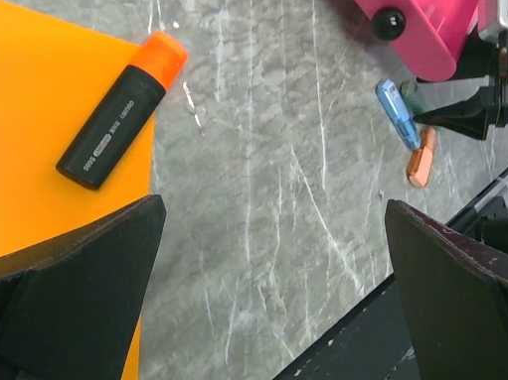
Would you need to add to the orange cap located at (x=161, y=58)'s x-coordinate to reach the centre's x?
Answer:
Yes.
If the image's left-right axis were kept as is, which side of the orange folder located at (x=44, y=70) would the orange cap located at (x=161, y=58) be on: right or left?
Answer:
Right.
If you scatter-plot the objects' pixel coordinates on matplotlib's default y-up axes without inverting them, which of the orange cap located at (x=161, y=58) or the highlighter located at (x=109, y=130) is plotted higher?
Answer:
The highlighter.
If objects were handed over in order from the top of the image to the bottom, which of the highlighter located at (x=109, y=130) or the orange folder located at (x=44, y=70) would be handed over last?
Answer:
The highlighter.
Within the frame, could more equal-width items be lined up side by side to the left of the highlighter located at (x=109, y=130) than to its right?
Answer:
No.
